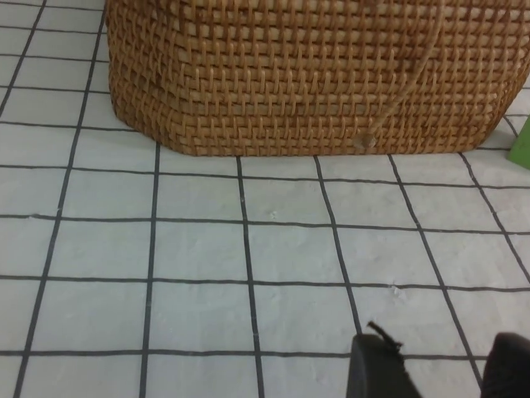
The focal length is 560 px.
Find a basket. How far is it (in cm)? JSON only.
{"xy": [317, 75], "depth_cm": 31.2}
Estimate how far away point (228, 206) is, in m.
0.312
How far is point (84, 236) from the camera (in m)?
0.286
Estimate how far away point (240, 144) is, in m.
0.338
